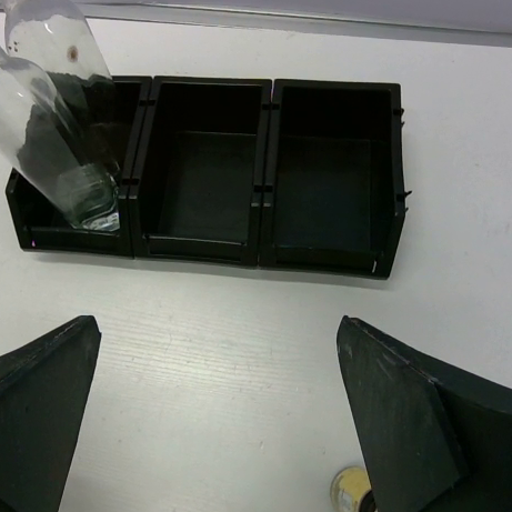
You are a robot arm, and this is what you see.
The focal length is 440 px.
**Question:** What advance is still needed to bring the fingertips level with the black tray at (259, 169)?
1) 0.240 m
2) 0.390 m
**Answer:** 1) 0.240 m

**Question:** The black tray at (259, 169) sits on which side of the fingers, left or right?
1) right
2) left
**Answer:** 1) right

